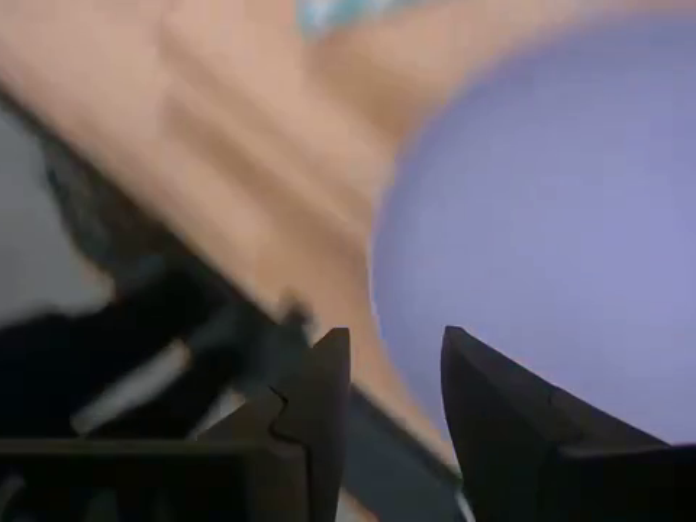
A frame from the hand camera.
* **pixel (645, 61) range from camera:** 23 cm.
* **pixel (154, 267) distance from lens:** 36 cm.
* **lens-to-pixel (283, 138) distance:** 31 cm.
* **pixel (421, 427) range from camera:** 32 cm.
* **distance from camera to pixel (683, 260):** 25 cm.
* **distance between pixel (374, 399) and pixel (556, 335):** 13 cm.
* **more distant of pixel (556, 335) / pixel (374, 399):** Pixel (374, 399).
